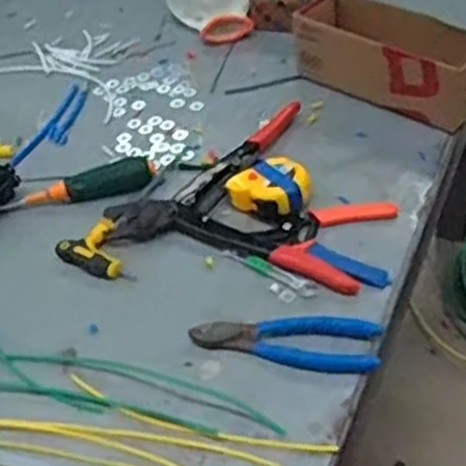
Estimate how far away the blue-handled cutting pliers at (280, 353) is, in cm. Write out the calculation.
Opposite edges: (191, 340), (377, 356)
True size across the line of sight ~ 15.9 cm
Apparent size = sqrt((377 - 191)**2 + (356 - 340)**2) = 187 px
Focal length ~ 770 px
Depth = focal length * true size / apparent size = 770 * 15.9 / 187 = 65.5 cm
